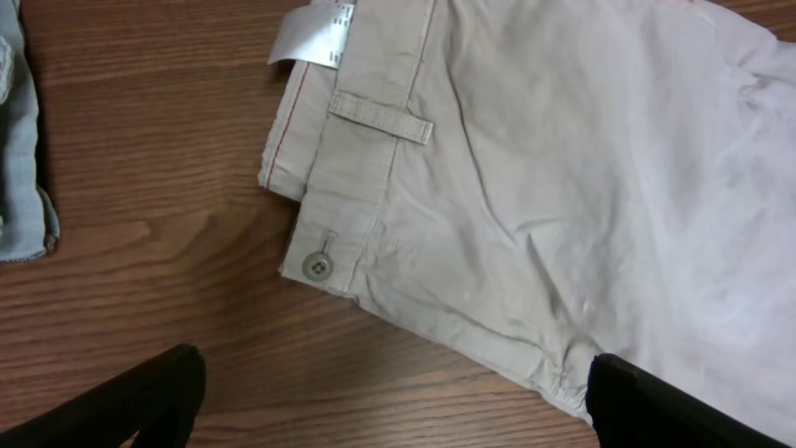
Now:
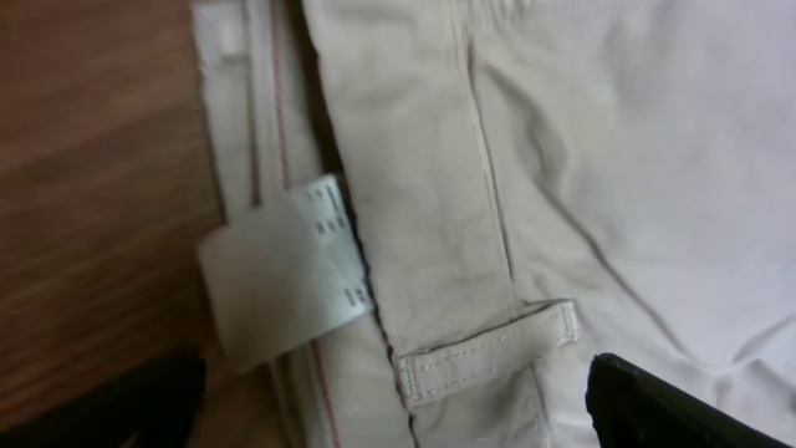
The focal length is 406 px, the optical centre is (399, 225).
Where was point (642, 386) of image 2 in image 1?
on the gripper
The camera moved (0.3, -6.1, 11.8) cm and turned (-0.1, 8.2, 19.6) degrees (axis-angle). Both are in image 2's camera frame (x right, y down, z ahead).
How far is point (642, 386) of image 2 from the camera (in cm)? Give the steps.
Match in image 1: it moves with the camera, so can't triangulate
Estimated depth ≈ 7.6 cm
